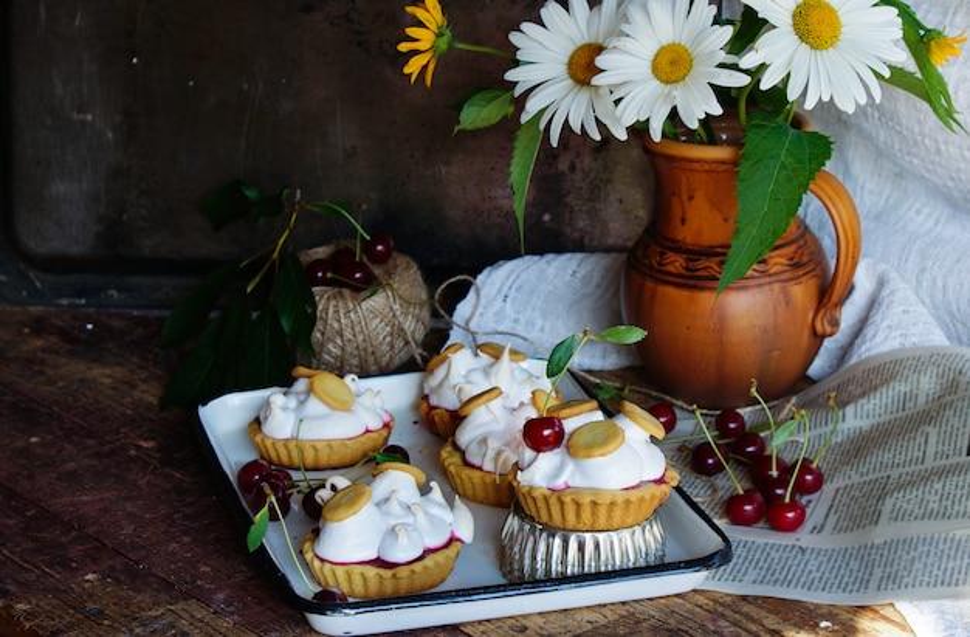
- How far into the scene is the ball of twine, counting from the camera? (Unit: centimeters) No need to be exact.
= 131
- what is distance of the glazed pottery jug to the camera
(Unit: centimeters) No need to be exact.
= 121
- 200cm: is the cherry with stem located at (x=742, y=498) farther than that from the camera? Answer yes or no.
= no
- Which is nearer to us in this shot, the tart crust located at (x=594, y=504) or pixel (x=753, y=346)?
= tart crust located at (x=594, y=504)
- Determine whether pixel (x=268, y=459) is positioned at a distance of less than 210cm from the camera. Answer yes or no.
= yes
- In terms of depth, which comes first from the camera: pixel (x=213, y=110) or pixel (x=540, y=478)?
= pixel (x=540, y=478)
